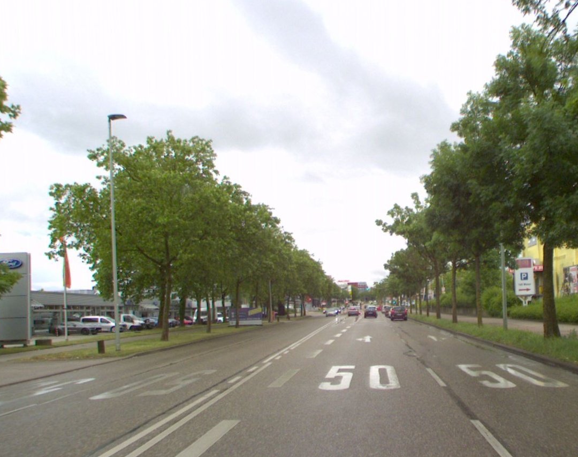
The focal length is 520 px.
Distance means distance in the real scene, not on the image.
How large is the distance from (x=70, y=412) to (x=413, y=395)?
5.60 metres

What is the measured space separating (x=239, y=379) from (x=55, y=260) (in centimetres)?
2197

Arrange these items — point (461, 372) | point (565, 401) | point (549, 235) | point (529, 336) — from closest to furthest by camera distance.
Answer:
point (565, 401)
point (461, 372)
point (549, 235)
point (529, 336)

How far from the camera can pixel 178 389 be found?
33.6 feet

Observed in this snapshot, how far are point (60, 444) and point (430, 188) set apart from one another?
500 inches

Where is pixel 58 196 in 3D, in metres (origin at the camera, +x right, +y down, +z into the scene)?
(-12.11, -1.51, 30.82)

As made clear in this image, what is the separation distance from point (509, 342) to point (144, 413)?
45.4ft

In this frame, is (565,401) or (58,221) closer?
(565,401)

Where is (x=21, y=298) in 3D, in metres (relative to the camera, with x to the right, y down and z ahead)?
(-12.91, 3.62, 27.64)

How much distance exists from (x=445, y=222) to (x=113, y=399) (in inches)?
433

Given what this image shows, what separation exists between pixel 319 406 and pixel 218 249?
84.3 ft

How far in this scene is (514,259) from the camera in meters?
33.1

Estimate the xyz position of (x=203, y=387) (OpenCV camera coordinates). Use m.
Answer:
(-1.62, 3.09, 10.21)

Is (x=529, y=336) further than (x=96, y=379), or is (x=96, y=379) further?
(x=529, y=336)

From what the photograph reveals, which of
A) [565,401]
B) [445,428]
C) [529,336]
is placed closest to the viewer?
[445,428]

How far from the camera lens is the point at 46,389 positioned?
41.6 feet

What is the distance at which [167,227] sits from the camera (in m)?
28.1

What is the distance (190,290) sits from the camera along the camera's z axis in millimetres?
44805

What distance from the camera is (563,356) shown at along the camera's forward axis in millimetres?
12151

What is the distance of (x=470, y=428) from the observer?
591cm

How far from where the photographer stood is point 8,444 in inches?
258

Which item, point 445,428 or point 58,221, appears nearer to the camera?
point 445,428

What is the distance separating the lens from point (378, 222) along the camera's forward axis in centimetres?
4376
